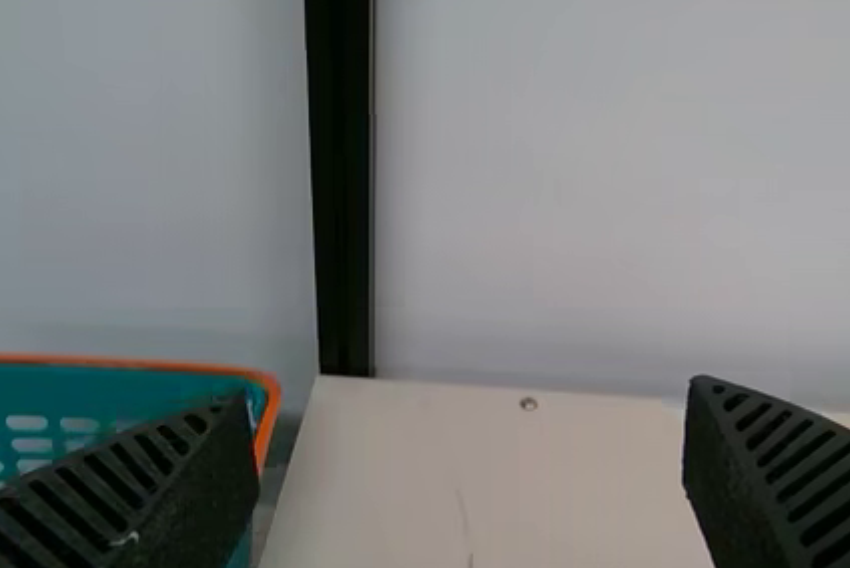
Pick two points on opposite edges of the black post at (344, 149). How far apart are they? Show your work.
Actual size ~ 4.3 cm
Endpoints: (311, 149), (371, 149)
Size in the image = 371 - 311 = 60 px
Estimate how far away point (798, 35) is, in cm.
56.7
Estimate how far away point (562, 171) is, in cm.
62.1
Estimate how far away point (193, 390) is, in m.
0.580
